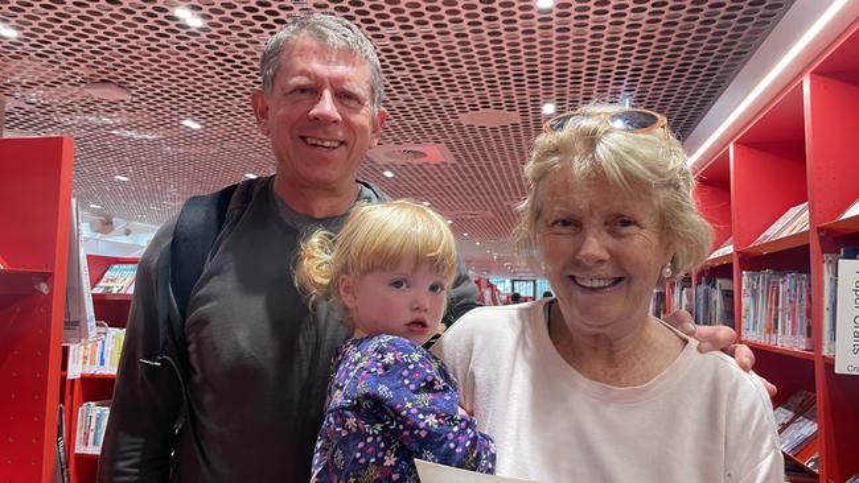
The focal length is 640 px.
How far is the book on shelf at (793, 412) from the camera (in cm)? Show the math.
Opposite edges: (776, 422), (813, 393)
Physical size ≈ 28.7 cm
Size in pixels = √((813 − 776)² + (422 − 393)²) = 47 px
Depth = focal length × physical size ÷ size in pixels = 640 × 28.7 ÷ 47 = 390.8 cm
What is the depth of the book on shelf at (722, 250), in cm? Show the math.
Opposite edges: (708, 259), (732, 238)
Physical size ≈ 24.2 cm
Size in pixels = √((732 − 708)² + (259 − 238)²) = 32 px
Depth = focal length × physical size ÷ size in pixels = 640 × 24.2 ÷ 32 = 484.0 cm
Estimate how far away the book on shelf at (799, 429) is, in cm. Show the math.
Opposite edges: (781, 448), (816, 418)
Physical size ≈ 25.0 cm
Size in pixels = √((816 − 781)² + (448 − 418)²) = 46 px
Depth = focal length × physical size ÷ size in pixels = 640 × 25.0 ÷ 46 = 347.8 cm
